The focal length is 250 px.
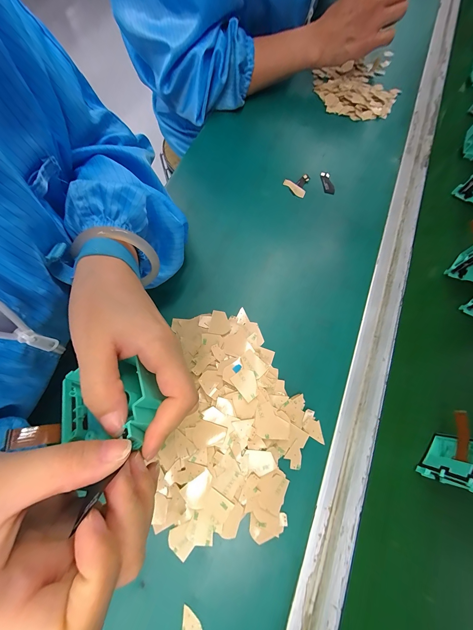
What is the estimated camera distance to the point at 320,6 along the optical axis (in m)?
0.495

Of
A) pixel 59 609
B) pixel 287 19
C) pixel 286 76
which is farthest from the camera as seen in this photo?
pixel 286 76

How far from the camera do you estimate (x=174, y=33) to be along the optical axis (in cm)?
33.3

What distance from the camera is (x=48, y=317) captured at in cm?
18.9

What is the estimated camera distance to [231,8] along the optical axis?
0.337 metres

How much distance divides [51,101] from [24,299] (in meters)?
0.148

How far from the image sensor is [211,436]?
23.3cm

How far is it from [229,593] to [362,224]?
42.9 centimetres

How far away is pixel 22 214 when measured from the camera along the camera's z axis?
161 millimetres

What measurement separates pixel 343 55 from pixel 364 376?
19.74 inches

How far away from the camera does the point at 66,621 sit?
9.0 cm

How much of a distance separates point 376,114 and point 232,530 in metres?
0.582

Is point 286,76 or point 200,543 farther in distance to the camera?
point 286,76

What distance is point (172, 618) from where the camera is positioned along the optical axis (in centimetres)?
20.1

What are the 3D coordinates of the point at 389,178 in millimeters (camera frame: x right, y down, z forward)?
(222, -198, 365)

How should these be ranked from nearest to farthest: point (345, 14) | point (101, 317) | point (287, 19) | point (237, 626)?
point (101, 317) → point (237, 626) → point (345, 14) → point (287, 19)

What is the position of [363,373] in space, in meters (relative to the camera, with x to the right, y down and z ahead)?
(0.133, 0.061, 0.262)

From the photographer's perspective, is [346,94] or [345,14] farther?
[346,94]

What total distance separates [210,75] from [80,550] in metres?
0.506

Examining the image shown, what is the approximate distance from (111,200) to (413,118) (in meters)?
0.479

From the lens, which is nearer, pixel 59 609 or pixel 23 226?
pixel 59 609

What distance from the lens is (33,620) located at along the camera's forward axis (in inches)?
3.49

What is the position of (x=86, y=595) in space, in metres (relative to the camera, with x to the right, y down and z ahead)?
(-0.056, 0.105, 0.094)
